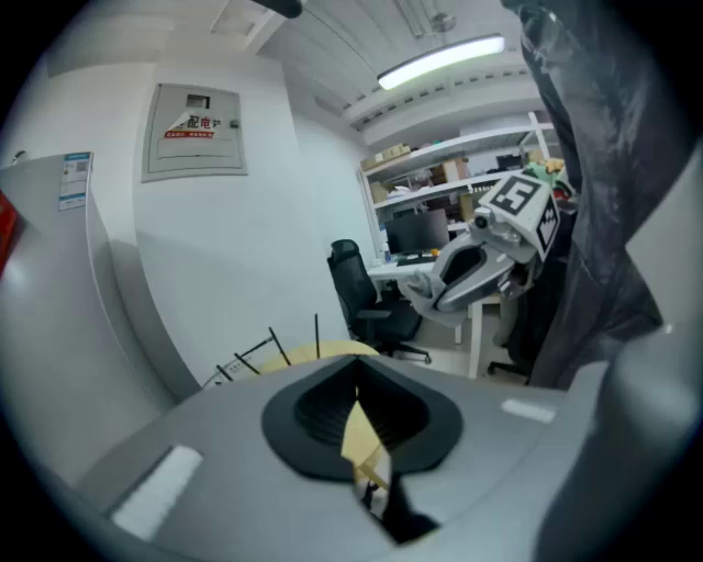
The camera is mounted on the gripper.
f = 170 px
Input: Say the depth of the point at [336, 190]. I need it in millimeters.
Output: 1516 millimeters.
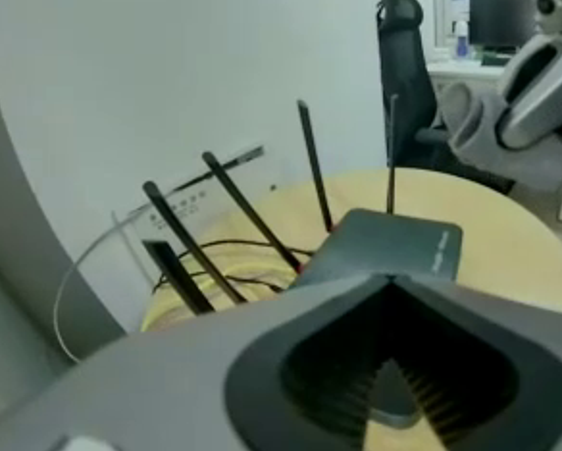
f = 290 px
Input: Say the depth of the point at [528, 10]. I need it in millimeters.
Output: 787 millimeters.
